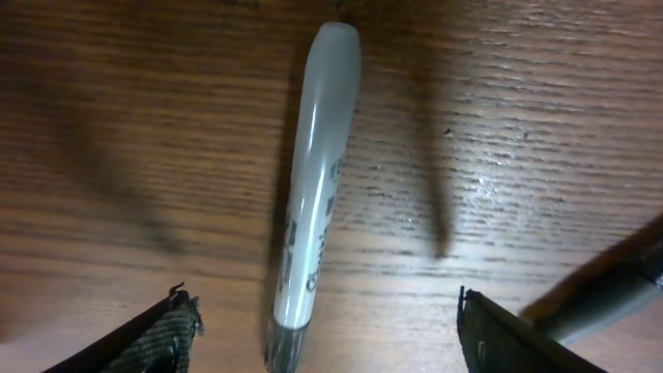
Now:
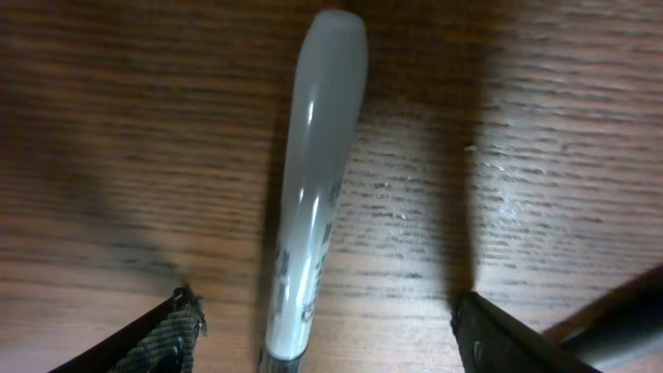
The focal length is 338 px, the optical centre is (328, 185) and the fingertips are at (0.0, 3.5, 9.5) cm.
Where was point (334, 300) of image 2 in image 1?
[335, 277]
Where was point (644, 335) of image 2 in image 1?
[610, 310]
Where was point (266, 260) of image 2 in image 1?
[275, 238]
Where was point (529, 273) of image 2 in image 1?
[507, 250]
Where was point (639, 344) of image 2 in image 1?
[605, 315]
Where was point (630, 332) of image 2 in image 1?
[597, 304]
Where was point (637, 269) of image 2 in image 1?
[599, 246]
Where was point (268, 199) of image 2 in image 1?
[278, 180]
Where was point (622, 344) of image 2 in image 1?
[590, 316]
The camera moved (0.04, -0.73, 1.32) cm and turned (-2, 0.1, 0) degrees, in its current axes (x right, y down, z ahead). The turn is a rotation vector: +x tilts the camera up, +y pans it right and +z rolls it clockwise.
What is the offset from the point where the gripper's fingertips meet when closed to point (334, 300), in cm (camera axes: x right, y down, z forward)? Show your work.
In image 1: (335, 277)
Lens distortion: small
With the camera's turn undone = (335, 277) rotated by (2, -0.1, 0) degrees = (334, 264)
Disparity in y = 264 − 300 = -36 px
Pixels from centre = 264 − 185 = 79 px
Depth = (focal length × move down − pixels from centre × move ahead) ÷ disparity = (338 × (-0.73) − 79 × 1.32) ÷ (-36) = (-246.74 − 104.28) ÷ (-36) = -351.02 ÷ (-36) = 9.8 cm
Right of the camera = (x − centre x) × depth ÷ focal length = (334 − 328) × 9.8 ÷ 338 = 0.2 cm
Down from the camera = (y − centre y) × depth ÷ focal length = (300 − 185) × 9.8 ÷ 338 = 3.3 cm
Offset = (right, down, depth) − fingertips = (0.2, 3.3, 9.8) − (0.0, 3.5, 9.5) = (0.2, -0.2, 0.3) cm
Between the fingers? yes
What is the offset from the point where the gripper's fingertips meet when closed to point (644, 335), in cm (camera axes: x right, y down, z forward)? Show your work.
In image 1: (610, 310)
Lens distortion: small
With the camera's turn undone = (610, 310) rotated by (2, -0.1, 0) degrees = (606, 297)
Disparity in x = 606 − 644 = -38 px
Pixels from centre = 606 − 328 = 278 px
Depth = (focal length × move right − pixels from centre × move ahead) ÷ disparity = (338 × 0.04 − 278 × 1.32) ÷ (-38) = (13.52 − 366.96) ÷ (-38) = -353.44 ÷ (-38) = 9.3 cm
Right of the camera = (x − centre x) × depth ÷ focal length = (644 − 328) × 9.3 ÷ 338 = 8.7 cm
Down from the camera = (y − centre y) × depth ÷ focal length = (335 − 185) × 9.3 ÷ 338 = 4.1 cm
Offset = (right, down, depth) − fingertips = (8.7, 4.1, 9.3) − (0.0, 3.5, 9.5) = (8.7, 0.6, -0.2) cm
Between the fingers? no
